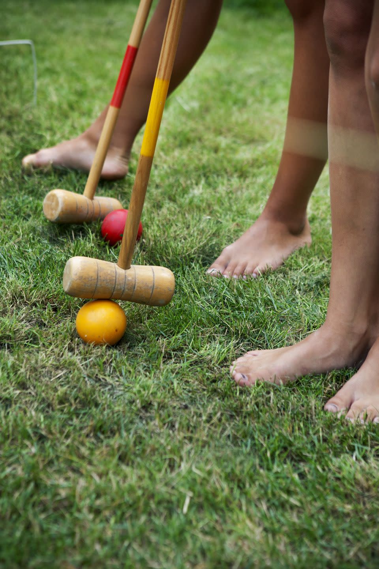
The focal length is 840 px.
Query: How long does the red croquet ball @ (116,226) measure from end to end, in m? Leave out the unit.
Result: 0.08
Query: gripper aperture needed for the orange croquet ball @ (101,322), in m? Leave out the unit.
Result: 0.08
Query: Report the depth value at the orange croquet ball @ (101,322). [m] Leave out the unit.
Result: 1.39
